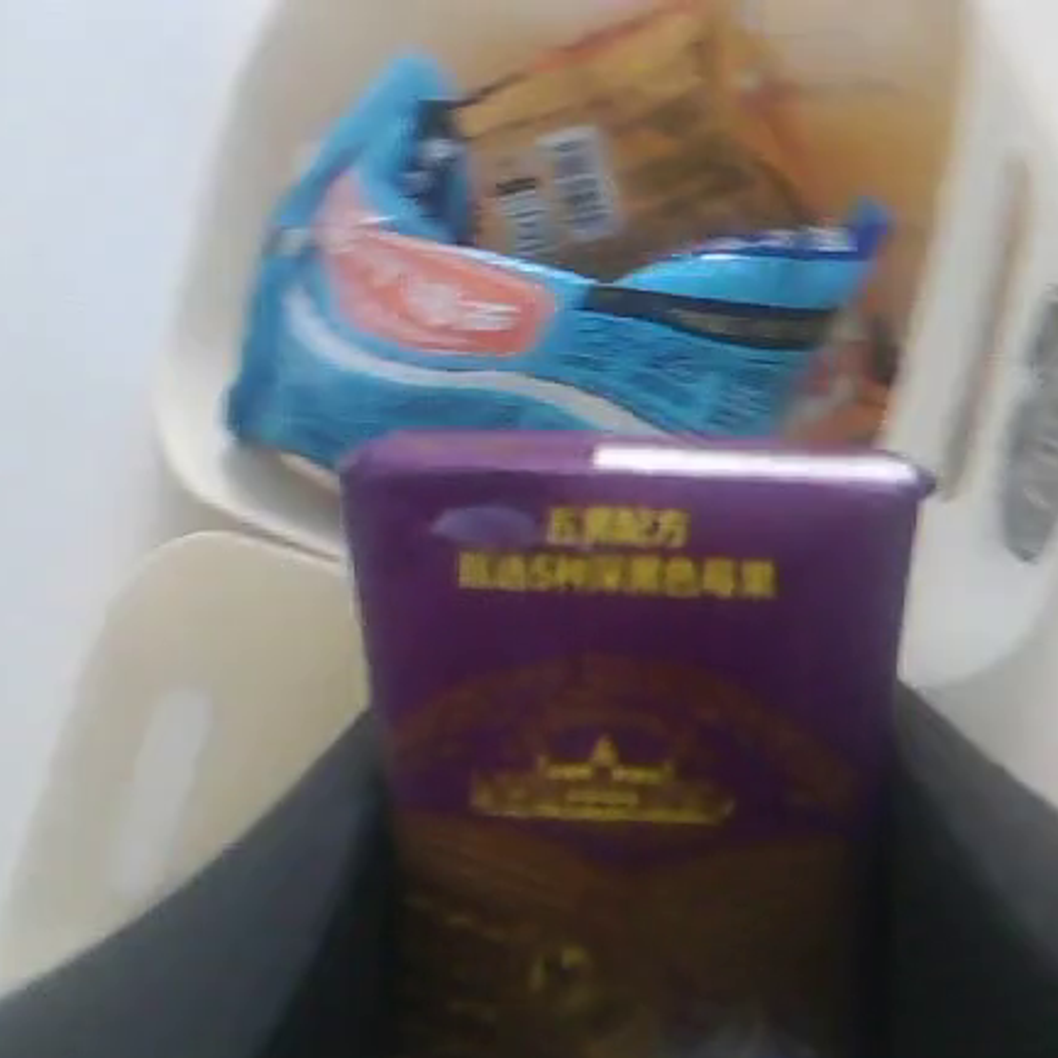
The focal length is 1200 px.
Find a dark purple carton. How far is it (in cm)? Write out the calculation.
Position in the image: (626, 736)
Edge pixels: (389, 803), (875, 803)
Size in pixels = 875 - 389 = 486 px
Physical size ≈ 4.0 cm
Depth = focal length * physical size / size in pixels = 1200 * 4.0 / 486 = 9.9 cm
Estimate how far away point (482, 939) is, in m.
0.075
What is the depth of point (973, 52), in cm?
23.1
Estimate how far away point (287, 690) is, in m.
0.420
